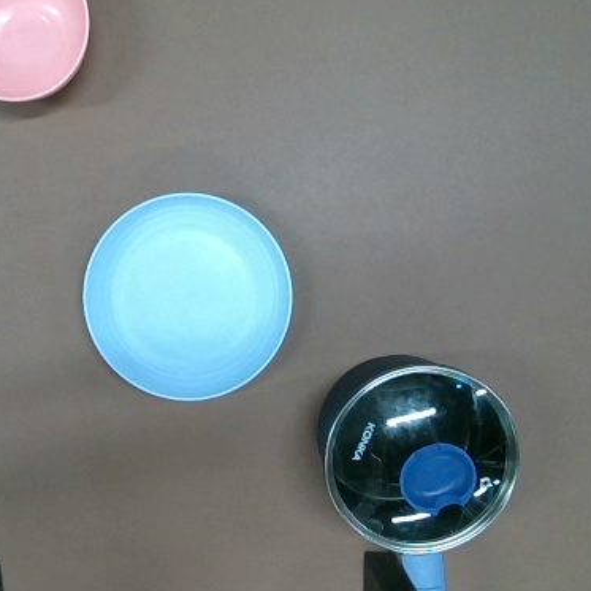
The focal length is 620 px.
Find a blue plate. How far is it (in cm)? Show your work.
Pixel: (186, 287)
Edge pixels: (84, 297), (292, 297)
Size in pixels = 292 - 84 = 208 px
Real size ≈ 20.0 cm
Depth = focal length * real size / size in pixels = 620 * 20.0 / 208 = 59.6 cm
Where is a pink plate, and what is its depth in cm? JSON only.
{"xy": [10, 18], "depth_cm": 57.0}
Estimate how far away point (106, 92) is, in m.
0.589
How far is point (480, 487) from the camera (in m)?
0.540
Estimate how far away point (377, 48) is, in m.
0.577
